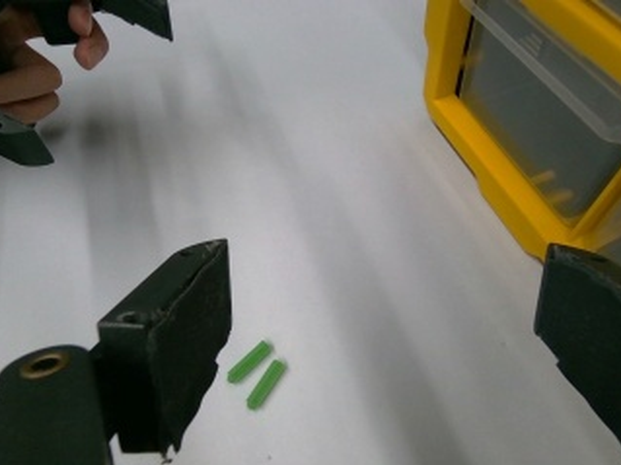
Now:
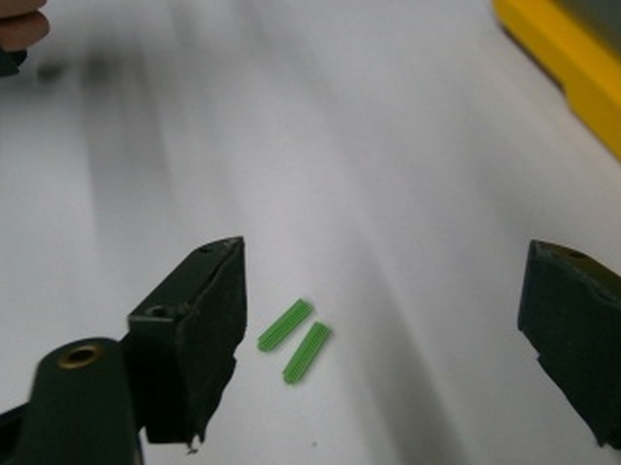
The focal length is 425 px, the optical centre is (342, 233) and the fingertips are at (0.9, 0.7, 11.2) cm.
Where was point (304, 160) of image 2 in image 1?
[271, 224]
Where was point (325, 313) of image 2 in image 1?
[282, 352]
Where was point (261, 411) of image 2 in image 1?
[228, 431]
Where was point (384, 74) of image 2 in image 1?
[339, 154]
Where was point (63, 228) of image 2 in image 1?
[62, 274]
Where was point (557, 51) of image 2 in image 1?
[470, 151]
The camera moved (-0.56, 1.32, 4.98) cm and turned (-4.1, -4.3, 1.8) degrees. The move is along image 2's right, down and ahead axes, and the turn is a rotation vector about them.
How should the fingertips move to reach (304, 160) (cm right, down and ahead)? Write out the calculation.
Match in image 1: (271, 224)
Lens distortion: small
Without the rotation = (271, 224) rotated by (4.1, 4.3, -1.8) degrees = (303, 195)
Disparity in y = 195 - 160 = 35 px
Pixels from centre = 195 - 233 = -38 px
Depth = (focal length * move down - pixels from centre * move ahead) / disparity = (425 * 1.32 - (-38) * 4.98) / 35 = (561 - (-189.24)) / 35 = 750.24 / 35 = 21.4 cm
Right of the camera = (x - centre x) * depth / focal length = (304 - 342) * 21.4 / 425 = -1.9 cm
Down from the camera = (y - centre y) * depth / focal length = (160 - 233) * 21.4 / 425 = -3.7 cm
Offset = (right, down, depth) - fingertips = (-1.9, -3.7, 21.4) - (0.9, 0.7, 11.2) = (-2.8, -4.4, 10.2) cm
Would closing now pinch that exact spot? no
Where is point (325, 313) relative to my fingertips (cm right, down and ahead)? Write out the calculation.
Match in image 1: (282, 352)
Lens distortion: small
Without the rotation = (282, 352) rotated by (4.1, 4.3, -1.8) degrees = (318, 320)
Disparity in x = 318 - 325 = -7 px, too small to triangulate
Estimated depth: about 17.5 cm
Right of the camera = (x - centre x) * depth / focal length = (325 - 342) * 17.5 / 425 = -0.7 cm
Down from the camera = (y - centre y) * depth / focal length = (313 - 233) * 17.5 / 425 = 3.3 cm
Offset = (right, down, depth) - fingertips = (-0.7, 3.3, 17.5) - (0.9, 0.7, 11.2) = (-1.6, 2.6, 6.3) cm
Would closing now pinch that exact spot? no
